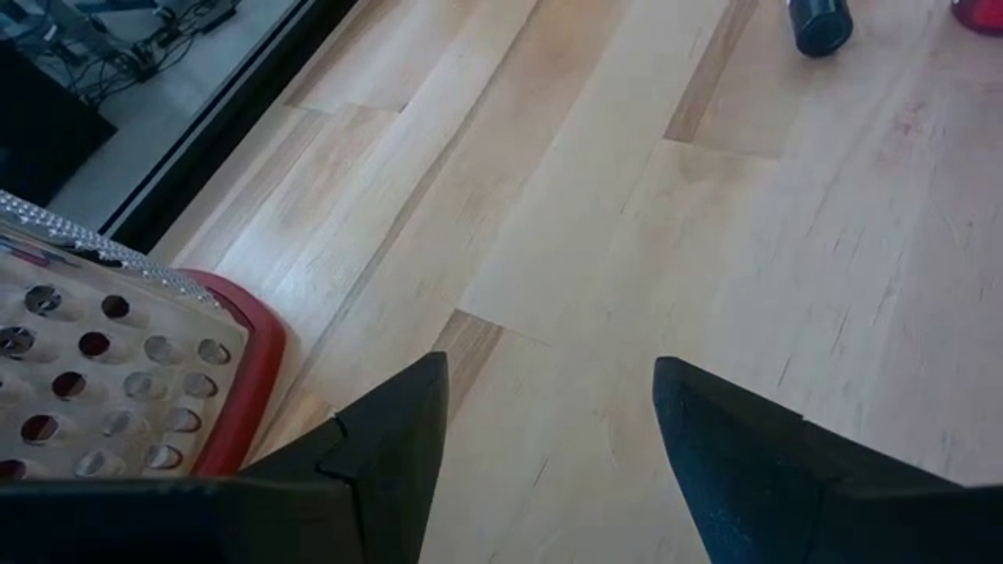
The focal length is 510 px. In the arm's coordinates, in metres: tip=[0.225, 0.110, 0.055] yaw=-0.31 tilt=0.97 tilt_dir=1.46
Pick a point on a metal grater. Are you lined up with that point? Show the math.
Metal grater: pixel (108, 361)
Where the gripper would land, going straight down: (590, 448)
Error right in the image ≈ -0.136 m
Error up in the image ≈ 0.022 m
Image right, in the arm's axes = (cos(yaw), sin(yaw)) = (cos(-0.31), sin(-0.31)) = (0.952, -0.305)
Image up, in the arm's axes = (-sin(yaw), cos(yaw)) = (0.305, 0.952)
Move = error right × image right + error up × image up = -0.136 × (0.952, -0.305) + 0.022 × (0.305, 0.952) = (-0.123, 0.062) m
Target = tip + move = (0.225, 0.110) + (-0.123, 0.062) = (0.102, 0.172) m
Length of the move = √((-0.123)² + 0.062²) = 0.138 m
Lined up (within 0.02 m)? 0.138 ≥ 0.02, so no
